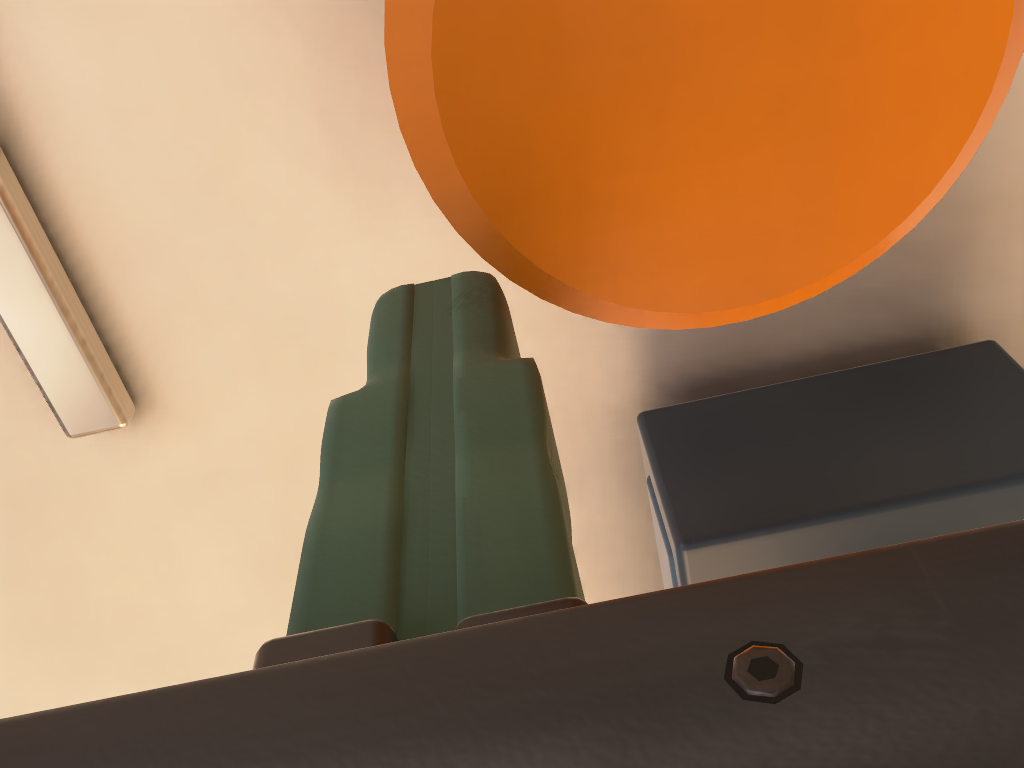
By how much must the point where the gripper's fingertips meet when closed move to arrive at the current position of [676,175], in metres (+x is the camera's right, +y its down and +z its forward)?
(0.028, -0.015, -0.048)

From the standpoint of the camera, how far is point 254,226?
0.635 ft

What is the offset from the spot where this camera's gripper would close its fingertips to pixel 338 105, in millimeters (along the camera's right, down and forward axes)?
(-23, -45, 29)

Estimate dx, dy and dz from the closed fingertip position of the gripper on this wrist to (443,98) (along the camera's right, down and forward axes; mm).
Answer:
(3, -21, -54)

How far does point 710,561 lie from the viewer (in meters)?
0.175

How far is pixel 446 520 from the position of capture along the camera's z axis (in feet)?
0.320

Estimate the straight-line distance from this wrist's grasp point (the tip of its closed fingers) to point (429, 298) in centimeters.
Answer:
1.2

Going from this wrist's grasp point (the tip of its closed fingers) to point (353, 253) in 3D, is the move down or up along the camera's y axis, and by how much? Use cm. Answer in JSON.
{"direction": "up", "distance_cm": 1.9}

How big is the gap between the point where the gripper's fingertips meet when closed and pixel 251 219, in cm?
6.4

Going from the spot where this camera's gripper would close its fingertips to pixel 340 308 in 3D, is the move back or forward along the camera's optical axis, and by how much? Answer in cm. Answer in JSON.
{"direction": "forward", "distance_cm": 5.3}

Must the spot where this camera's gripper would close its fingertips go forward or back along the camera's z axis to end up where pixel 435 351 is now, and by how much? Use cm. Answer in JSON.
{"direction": "back", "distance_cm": 2.5}

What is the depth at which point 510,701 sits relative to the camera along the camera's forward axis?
6.1 centimetres

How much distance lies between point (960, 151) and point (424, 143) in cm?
5.9

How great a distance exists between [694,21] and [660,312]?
3.3 centimetres

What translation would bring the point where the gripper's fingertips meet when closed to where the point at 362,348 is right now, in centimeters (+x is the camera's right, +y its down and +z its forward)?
(-2.3, 0.0, 5.8)

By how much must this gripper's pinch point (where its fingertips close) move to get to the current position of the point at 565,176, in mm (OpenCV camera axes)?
(16, -14, -49)

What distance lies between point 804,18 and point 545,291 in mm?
41

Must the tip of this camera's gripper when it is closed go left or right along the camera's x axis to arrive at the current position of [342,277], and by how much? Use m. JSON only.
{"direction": "left", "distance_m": 0.026}

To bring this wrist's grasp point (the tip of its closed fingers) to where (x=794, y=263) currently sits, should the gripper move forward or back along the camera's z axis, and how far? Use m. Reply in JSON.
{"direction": "back", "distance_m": 0.042}

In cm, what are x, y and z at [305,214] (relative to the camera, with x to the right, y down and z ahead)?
(-4.2, -3.5, 19.3)
